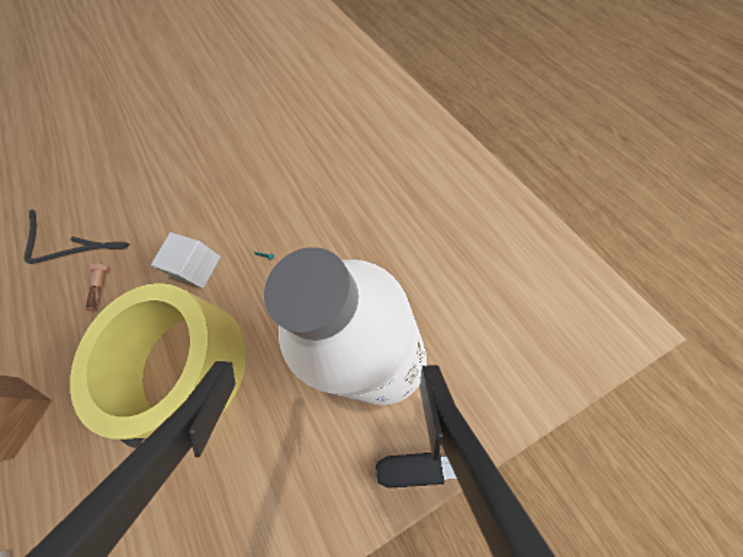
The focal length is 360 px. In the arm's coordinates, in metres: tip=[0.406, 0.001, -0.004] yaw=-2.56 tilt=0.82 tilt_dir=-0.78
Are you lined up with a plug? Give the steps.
Plug: pixel (412, 470)
Where the gripper would land, going straight down: (334, 377)
Offset right in the image ≈ 0.020 m
Offset up in the image ≈ -0.042 m
Image right, in the arm's axes = (cos(yaw), sin(yaw)) = (cos(-2.56), sin(-2.56)) = (-0.836, -0.549)
Image up, in the arm's axes = (-sin(yaw), cos(yaw)) = (0.549, -0.836)
Move = offset right × image right + offset up × image up = 0.020 × (-0.836, -0.549) + (-0.042) × (0.549, -0.836) = (-0.040, 0.024) m
New position = tip + move = (0.406, 0.001) + (-0.040, 0.024) = (0.366, 0.025) m
Length of the move = √((-0.040)² + 0.024²) = 0.047 m
Lined up (within 0.02 m)? 0.047 ≥ 0.02, so no
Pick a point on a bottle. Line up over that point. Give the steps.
Bottle: pixel (363, 344)
Where the gripper would land, going straight down: (334, 377)
Offset right in the image ≈ 0.014 m
Offset up in the image ≈ 0.011 m
Image right, in the arm's axes = (cos(yaw), sin(yaw)) = (cos(-2.56), sin(-2.56)) = (-0.836, -0.549)
Image up, in the arm's axes = (-sin(yaw), cos(yaw)) = (0.549, -0.836)
Move = offset right × image right + offset up × image up = 0.014 × (-0.836, -0.549) + 0.011 × (0.549, -0.836) = (-0.006, -0.017) m
New position = tip + move = (0.406, 0.001) + (-0.006, -0.017) = (0.400, -0.016) m
Length of the move = √((-0.006)² + (-0.017)²) = 0.018 m
Lined up to begin with (within 0.02 m)? 0.018 < 0.02, so yes
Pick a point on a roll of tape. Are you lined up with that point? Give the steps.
Roll of tape: pixel (128, 350)
Where the gripper would land, going straight down: (334, 377)
Offset right in the image ≈ -0.191 m
Offset up in the image ≈ 0.033 m
Image right, in the arm's axes = (cos(yaw), sin(yaw)) = (cos(-2.56), sin(-2.56)) = (-0.836, -0.549)
Image up, in the arm's axes = (-sin(yaw), cos(yaw)) = (0.549, -0.836)
Move = offset right × image right + offset up × image up = -0.191 × (-0.836, -0.549) + 0.033 × (0.549, -0.836) = (0.178, 0.077) m
New position = tip + move = (0.406, 0.001) + (0.178, 0.077) = (0.584, 0.078) m
Length of the move = √(0.178² + 0.077²) = 0.194 m
Lined up (within 0.02 m)? 0.194 ≥ 0.02, so no
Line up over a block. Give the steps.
Block: pixel (186, 260)
Where the gripper would land, going straight down: (334, 377)
Offset right in the image ≈ -0.148 m
Offset up in the image ≈ 0.099 m
Image right, in the arm's axes = (cos(yaw), sin(yaw)) = (cos(-2.56), sin(-2.56)) = (-0.836, -0.549)
Image up, in the arm's axes = (-sin(yaw), cos(yaw)) = (0.549, -0.836)
Move = offset right × image right + offset up × image up = -0.148 × (-0.836, -0.549) + 0.099 × (0.549, -0.836) = (0.178, -0.002) m
New position = tip + move = (0.406, 0.001) + (0.178, -0.002) = (0.584, -0.001) m
Length of the move = √(0.178² + (-0.002)²) = 0.178 m
Lined up to begin with (within 0.02 m)? 0.178 ≥ 0.02, so no
